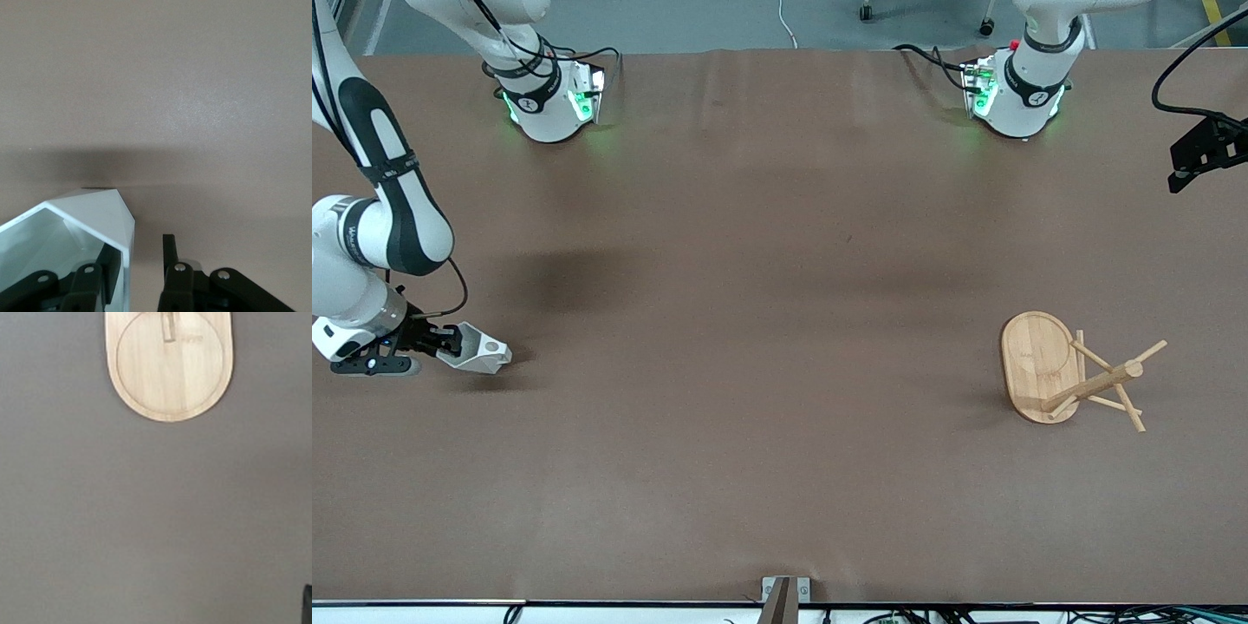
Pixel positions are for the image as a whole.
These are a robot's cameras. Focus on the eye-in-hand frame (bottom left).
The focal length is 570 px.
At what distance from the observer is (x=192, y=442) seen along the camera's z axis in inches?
25.50

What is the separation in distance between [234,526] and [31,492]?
23.8cm

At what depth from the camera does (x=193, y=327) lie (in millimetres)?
607

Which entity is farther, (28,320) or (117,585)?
(117,585)

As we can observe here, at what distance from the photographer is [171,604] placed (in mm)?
698

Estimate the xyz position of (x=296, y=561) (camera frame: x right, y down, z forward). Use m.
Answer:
(0.164, 0.108, 0.677)

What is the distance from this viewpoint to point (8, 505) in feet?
2.221

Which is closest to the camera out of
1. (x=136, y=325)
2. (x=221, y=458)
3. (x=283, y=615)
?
(x=136, y=325)

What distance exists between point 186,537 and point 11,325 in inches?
12.32

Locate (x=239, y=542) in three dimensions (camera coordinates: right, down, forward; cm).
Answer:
(9.7, 8.5, 67.5)

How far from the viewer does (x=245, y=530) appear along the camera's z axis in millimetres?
671

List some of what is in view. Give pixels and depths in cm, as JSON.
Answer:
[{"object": "rack", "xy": [167, 337], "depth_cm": 60.4}]

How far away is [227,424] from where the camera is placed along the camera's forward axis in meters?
0.641

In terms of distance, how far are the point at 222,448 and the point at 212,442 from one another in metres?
0.014

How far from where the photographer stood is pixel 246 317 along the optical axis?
61.0 centimetres

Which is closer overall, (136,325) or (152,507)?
(136,325)

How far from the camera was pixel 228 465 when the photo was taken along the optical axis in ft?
2.141

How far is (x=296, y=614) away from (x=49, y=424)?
0.366 metres
